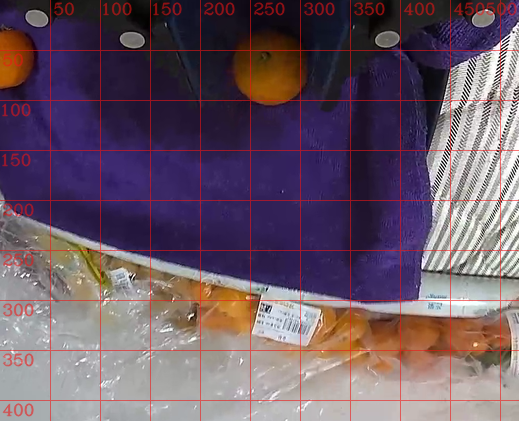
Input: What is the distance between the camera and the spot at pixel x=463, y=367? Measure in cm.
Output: Approximately 23.8 centimetres.
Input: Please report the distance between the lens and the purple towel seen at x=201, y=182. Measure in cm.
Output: The camera is 21.0 centimetres from the purple towel seen at x=201, y=182.
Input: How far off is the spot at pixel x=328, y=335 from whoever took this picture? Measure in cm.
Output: I'd estimate 27.9 centimetres.
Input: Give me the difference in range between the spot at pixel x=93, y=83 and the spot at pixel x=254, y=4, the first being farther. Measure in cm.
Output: About 5.1 centimetres.
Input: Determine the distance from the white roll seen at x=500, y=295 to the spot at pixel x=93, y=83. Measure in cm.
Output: Estimated: 32.6 centimetres.
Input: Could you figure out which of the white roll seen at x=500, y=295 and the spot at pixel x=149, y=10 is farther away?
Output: The white roll seen at x=500, y=295, I'd say.
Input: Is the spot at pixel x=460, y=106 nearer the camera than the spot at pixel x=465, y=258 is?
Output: Yes
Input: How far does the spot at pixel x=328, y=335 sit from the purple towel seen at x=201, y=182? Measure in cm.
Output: 17.9 centimetres or so.
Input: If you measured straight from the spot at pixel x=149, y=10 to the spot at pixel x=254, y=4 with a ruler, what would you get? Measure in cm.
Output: It's about 7.5 centimetres.
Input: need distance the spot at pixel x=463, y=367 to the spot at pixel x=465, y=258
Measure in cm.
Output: Best guess: 12.0 centimetres.
